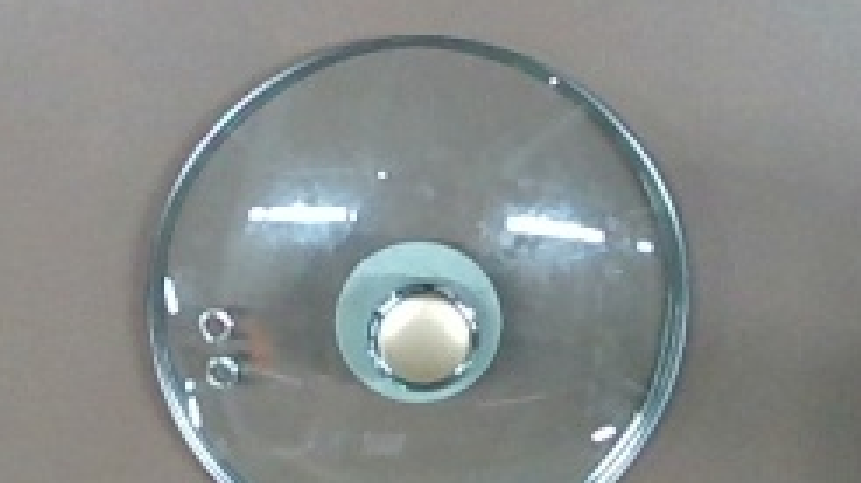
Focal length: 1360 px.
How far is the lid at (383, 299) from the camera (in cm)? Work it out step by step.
Actual size ≈ 24.2 cm
Endpoints: (152, 299), (687, 299)
Apparent size = 687 - 152 = 535 px
Depth = focal length * actual size / apparent size = 1360 * 24.2 / 535 = 61.5 cm
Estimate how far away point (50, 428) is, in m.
0.630
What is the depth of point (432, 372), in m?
0.569
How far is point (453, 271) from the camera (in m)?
0.586
